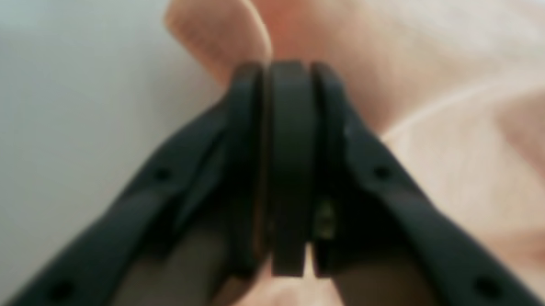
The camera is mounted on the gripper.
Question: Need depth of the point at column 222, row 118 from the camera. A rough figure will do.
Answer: About 10 centimeters

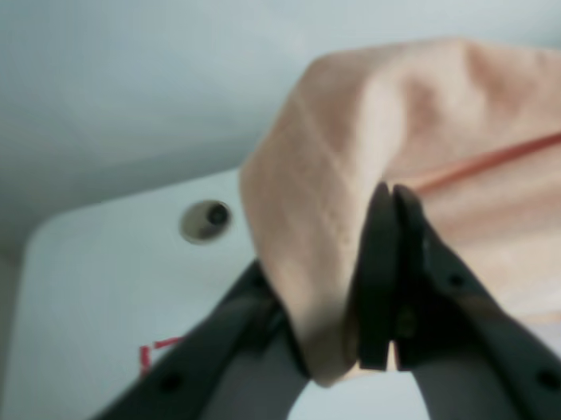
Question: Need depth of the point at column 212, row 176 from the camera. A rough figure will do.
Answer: About 59 centimeters

